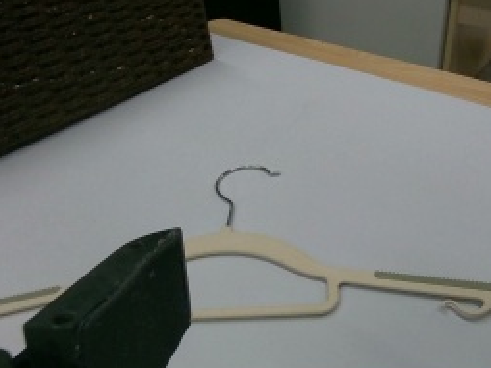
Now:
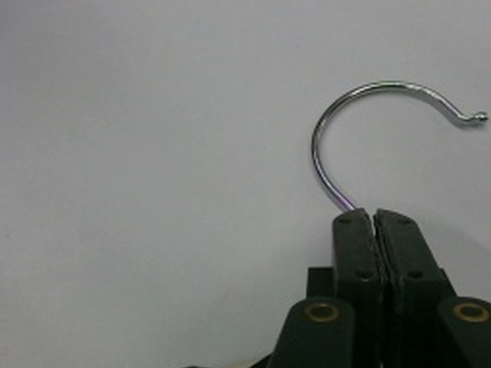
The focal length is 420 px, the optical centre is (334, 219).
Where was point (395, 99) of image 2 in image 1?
[249, 170]
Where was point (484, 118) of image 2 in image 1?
[279, 172]
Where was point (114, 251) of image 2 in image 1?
[138, 220]
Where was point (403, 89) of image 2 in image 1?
[253, 168]
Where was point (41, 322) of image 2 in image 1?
[109, 241]
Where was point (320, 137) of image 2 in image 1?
[220, 183]
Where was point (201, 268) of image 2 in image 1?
[171, 221]
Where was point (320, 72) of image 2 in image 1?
[222, 165]
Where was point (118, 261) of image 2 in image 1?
[140, 222]
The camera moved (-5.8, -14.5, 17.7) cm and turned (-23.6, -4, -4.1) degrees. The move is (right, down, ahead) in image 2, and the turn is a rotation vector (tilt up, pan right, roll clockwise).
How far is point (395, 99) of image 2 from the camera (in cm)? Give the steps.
In image 1: (249, 170)
Lens distortion: small
With the camera's turn undone = (249, 170) rotated by (23.6, 4, 4.1) degrees = (280, -30)
Disparity in y = -30 - 99 = -129 px
Pixels from centre = -30 - 219 = -249 px
Depth = (focal length * move down - pixels from centre * move ahead) / disparity = (420 * (-14.5) - (-249) * 17.7) / (-129) = (-6090 - (-4407.3)) / (-129) = -1682.7 / (-129) = 13.0 cm
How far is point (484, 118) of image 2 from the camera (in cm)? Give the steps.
In image 1: (279, 172)
Lens distortion: small
With the camera's turn undone = (279, 172) rotated by (23.6, 4, 4.1) degrees = (314, -26)
Disparity in x = 314 - 484 = -170 px
Pixels from centre = 314 - 334 = -20 px
Depth = (focal length * move right - pixels from centre * move ahead) / disparity = (420 * (-5.8) - (-20) * 17.7) / (-170) = (-2436 - (-354)) / (-170) = -2082 / (-170) = 12.2 cm
